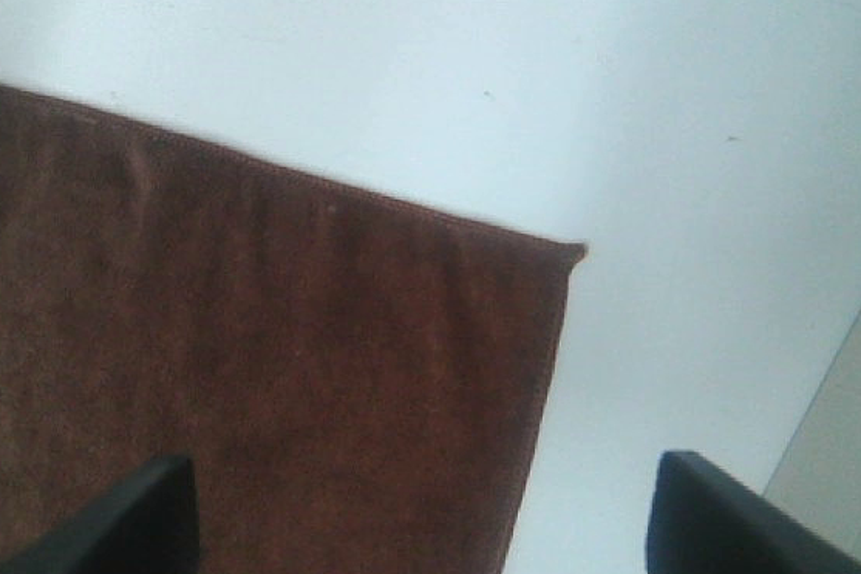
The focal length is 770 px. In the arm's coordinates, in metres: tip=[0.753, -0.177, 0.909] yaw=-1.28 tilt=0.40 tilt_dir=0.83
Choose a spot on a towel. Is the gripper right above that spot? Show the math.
Towel: pixel (235, 399)
Where the gripper would land: (506, 389)
Gap right in the image ≈ -0.103 m
Gap up in the image ≈ -0.008 m
Image right, in the arm's axes = (cos(yaw), sin(yaw)) = (cos(-1.28), sin(-1.28)) = (0.287, -0.958)
Image up, in the arm's axes = (-sin(yaw), cos(yaw)) = (0.958, 0.287)
Move = gap right × image right + gap up × image up = -0.103 × (0.287, -0.958) + (-0.008) × (0.958, 0.287) = (-0.037, 0.096) m
Goal = tip + move = (0.753, -0.177) + (-0.037, 0.096) = (0.716, -0.081) m
Distance to move = √((-0.037)² + 0.096²) = 0.103 m
Lined up (within 0.02 m)? 0.103 ≥ 0.02, so no
